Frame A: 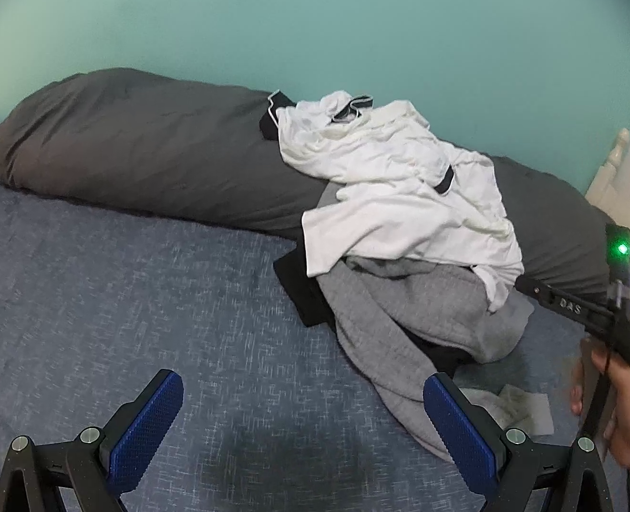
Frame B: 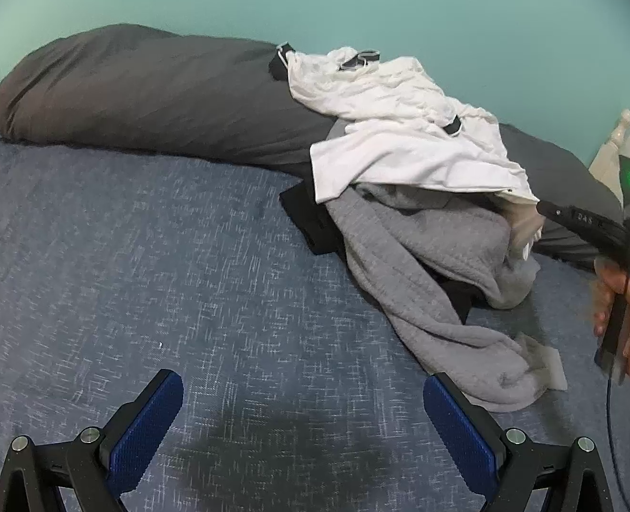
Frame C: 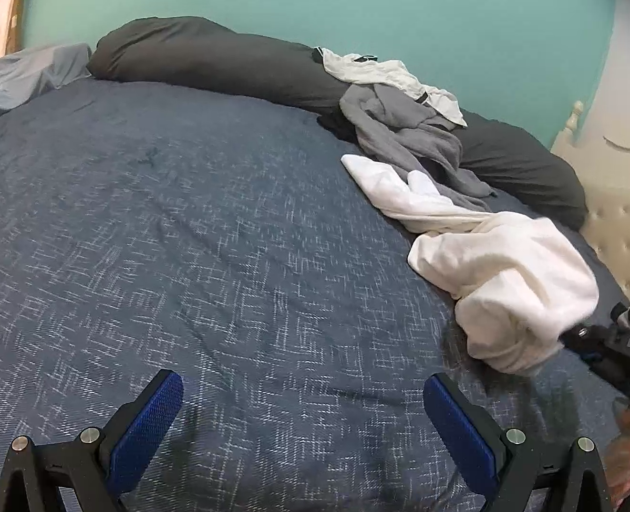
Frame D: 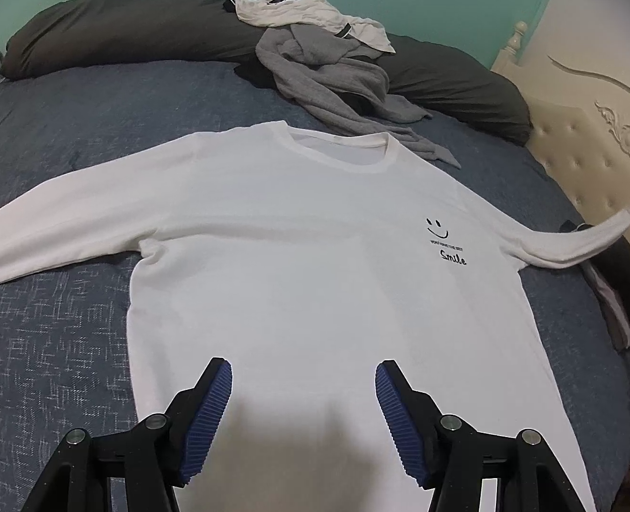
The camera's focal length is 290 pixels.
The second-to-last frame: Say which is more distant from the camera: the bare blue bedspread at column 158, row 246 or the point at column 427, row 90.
The point at column 427, row 90
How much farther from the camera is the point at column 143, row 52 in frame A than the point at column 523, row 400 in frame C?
9.9 inches
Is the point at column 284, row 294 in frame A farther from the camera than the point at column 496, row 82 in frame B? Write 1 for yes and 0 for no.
0
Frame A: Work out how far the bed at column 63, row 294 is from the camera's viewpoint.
Roughly 11.4 inches
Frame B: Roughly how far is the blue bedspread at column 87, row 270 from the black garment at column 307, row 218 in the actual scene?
Roughly 10.5 inches
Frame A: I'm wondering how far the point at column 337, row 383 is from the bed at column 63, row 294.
Roughly 15.1 inches
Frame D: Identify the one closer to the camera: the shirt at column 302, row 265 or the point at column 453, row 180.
The shirt at column 302, row 265
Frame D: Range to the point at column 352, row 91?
Roughly 21.5 inches
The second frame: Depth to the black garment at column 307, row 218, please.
Roughly 14.3 inches
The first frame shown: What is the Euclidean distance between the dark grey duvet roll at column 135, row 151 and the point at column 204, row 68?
Roughly 11.1 inches
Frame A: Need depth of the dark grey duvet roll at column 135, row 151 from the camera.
Roughly 14.5 inches
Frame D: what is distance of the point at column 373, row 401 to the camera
Roughly 8.1 inches
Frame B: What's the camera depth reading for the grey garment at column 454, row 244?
Roughly 13.1 inches
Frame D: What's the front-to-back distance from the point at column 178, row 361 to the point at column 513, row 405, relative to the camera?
Roughly 2.6 inches
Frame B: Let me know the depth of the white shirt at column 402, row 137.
Roughly 14.0 inches
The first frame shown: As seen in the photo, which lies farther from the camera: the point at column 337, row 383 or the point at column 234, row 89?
The point at column 234, row 89
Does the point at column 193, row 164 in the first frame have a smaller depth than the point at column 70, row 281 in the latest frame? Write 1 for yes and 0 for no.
0
